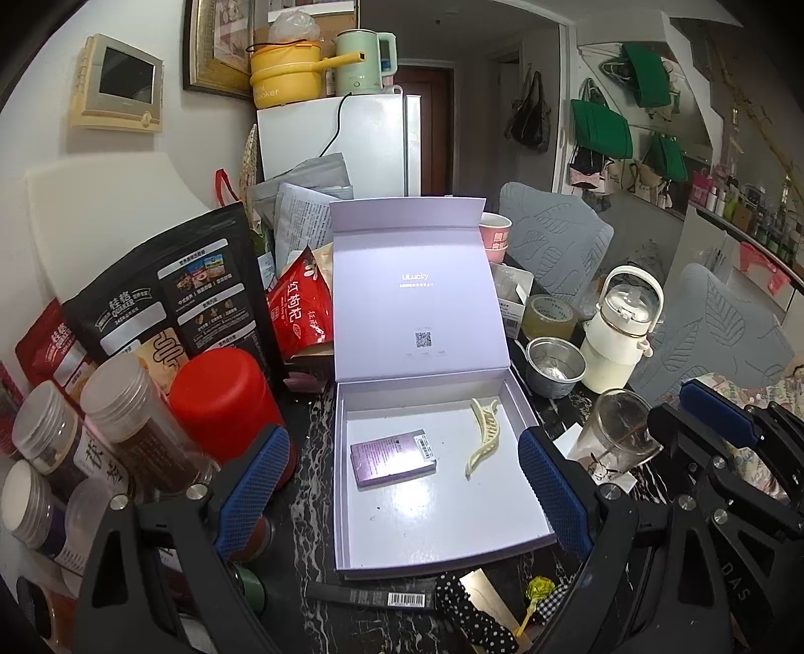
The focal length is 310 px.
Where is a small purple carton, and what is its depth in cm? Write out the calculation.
Location: (400, 457)
Edges: (353, 467), (431, 450)
Apparent size = sqrt((431 - 353)^2 + (467 - 450)^2) = 80 px
True size ≈ 9.0 cm
Distance from the camera = focal length * true size / apparent size = 310 * 9.0 / 80 = 34.9 cm
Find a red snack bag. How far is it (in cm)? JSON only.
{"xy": [300, 303], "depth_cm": 40.4}
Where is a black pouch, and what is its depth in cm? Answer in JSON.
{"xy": [185, 294], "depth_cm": 26.6}
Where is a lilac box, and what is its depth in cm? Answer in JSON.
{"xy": [420, 337], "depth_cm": 38.8}
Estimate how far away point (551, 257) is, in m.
0.69
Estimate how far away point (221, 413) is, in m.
0.22
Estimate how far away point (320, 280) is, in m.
0.41
